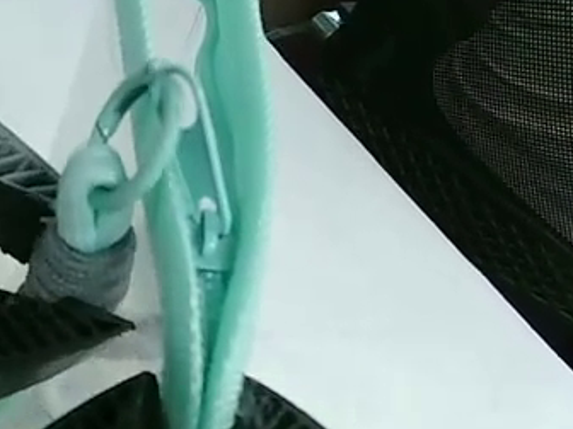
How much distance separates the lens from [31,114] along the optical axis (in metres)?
0.35

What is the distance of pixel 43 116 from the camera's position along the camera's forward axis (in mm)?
350

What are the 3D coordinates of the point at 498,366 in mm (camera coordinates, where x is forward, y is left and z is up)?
(414, -112, -81)

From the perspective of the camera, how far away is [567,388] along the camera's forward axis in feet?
1.42

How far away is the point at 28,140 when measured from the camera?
339 mm

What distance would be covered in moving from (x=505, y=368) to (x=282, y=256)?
0.455 feet

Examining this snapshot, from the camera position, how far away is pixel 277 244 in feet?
1.25

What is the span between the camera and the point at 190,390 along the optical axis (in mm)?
122

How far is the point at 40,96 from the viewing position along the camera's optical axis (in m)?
0.35

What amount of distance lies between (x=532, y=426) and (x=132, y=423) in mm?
336

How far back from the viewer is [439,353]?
0.40m

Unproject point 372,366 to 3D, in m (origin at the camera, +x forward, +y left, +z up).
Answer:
(0.370, -0.041, -0.073)

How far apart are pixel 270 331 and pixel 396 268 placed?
9.5 cm

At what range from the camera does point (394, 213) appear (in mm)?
437

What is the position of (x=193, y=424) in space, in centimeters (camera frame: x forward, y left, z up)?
(12.3, 1.5, -3.4)
